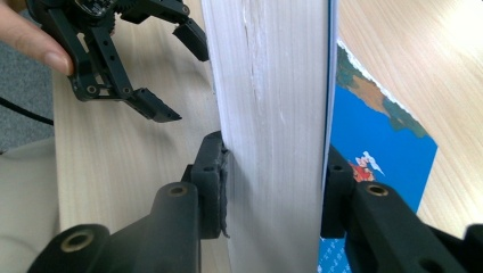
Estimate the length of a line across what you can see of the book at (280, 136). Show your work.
Real span ≈ 3.7 cm
Endpoints: (222, 136), (329, 136)
Span in the image = 329 - 222 = 107 px
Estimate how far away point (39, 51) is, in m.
0.148
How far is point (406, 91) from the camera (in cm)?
29.2
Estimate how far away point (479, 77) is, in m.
0.318
